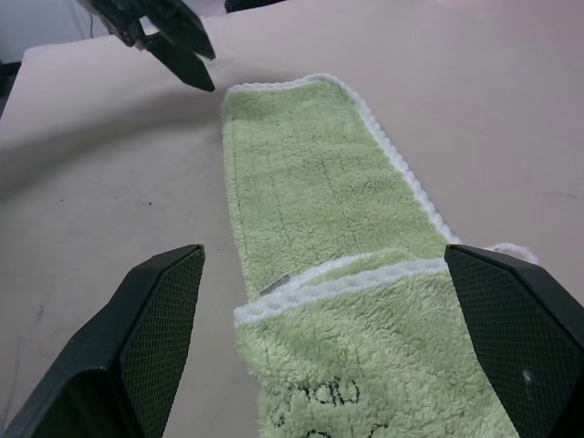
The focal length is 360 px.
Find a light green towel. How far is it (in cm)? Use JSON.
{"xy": [353, 341], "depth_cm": 13.5}
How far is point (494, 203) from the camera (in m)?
0.223
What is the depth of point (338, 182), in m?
0.230
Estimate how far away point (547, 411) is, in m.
0.063
